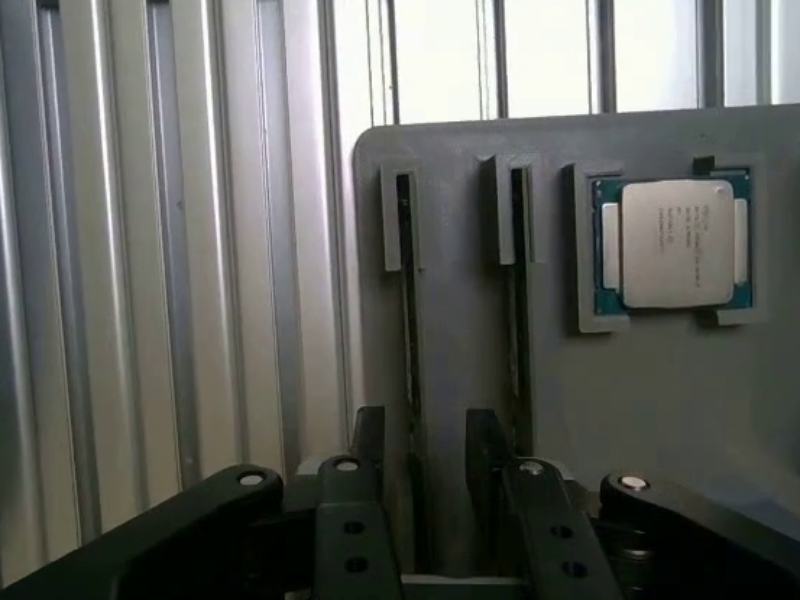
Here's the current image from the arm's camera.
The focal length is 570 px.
the processor chip how wide
Answer in cm. Reply in plain English. Answer: Width-wise, the processor chip comes in at 3.9 centimetres.
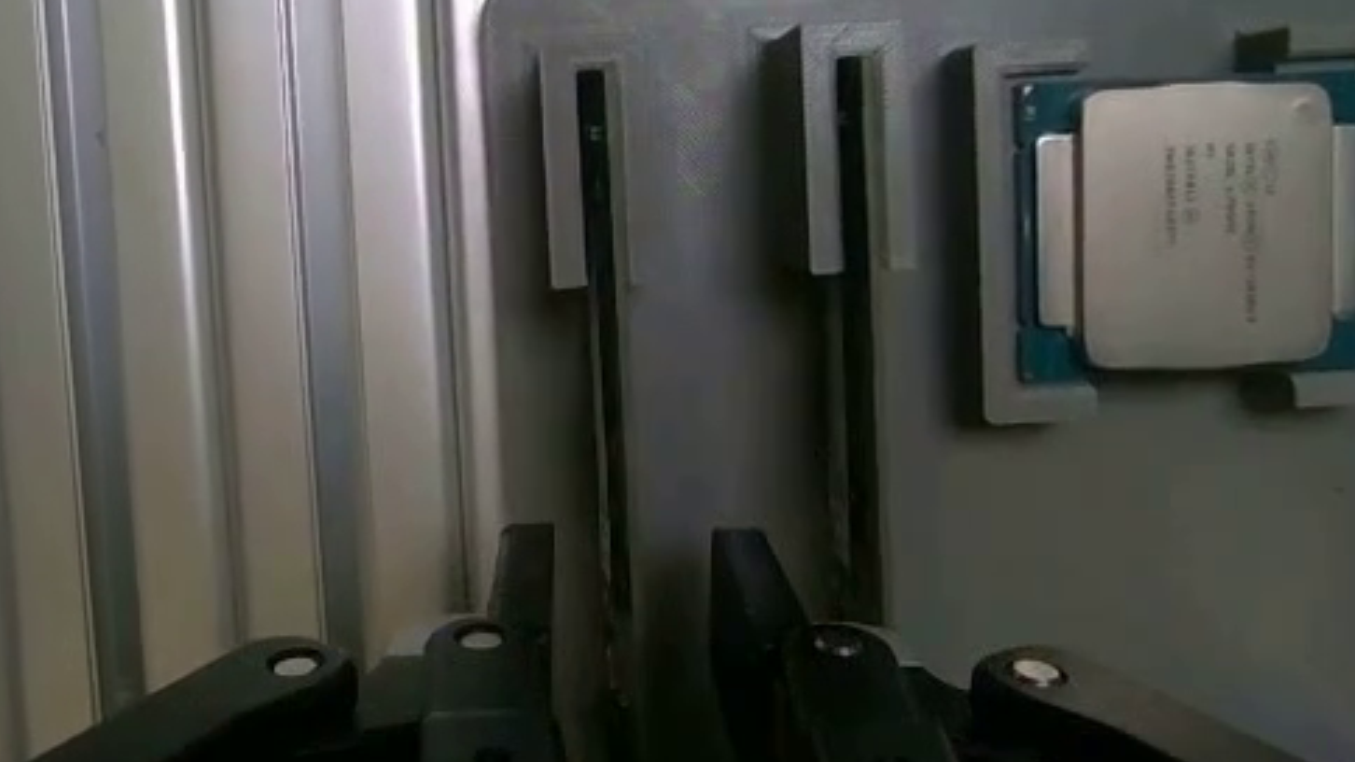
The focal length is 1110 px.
the square silver-capped processor how wide
Answer in cm. Reply in plain English. Answer: Width-wise, the square silver-capped processor comes in at 3.7 centimetres.
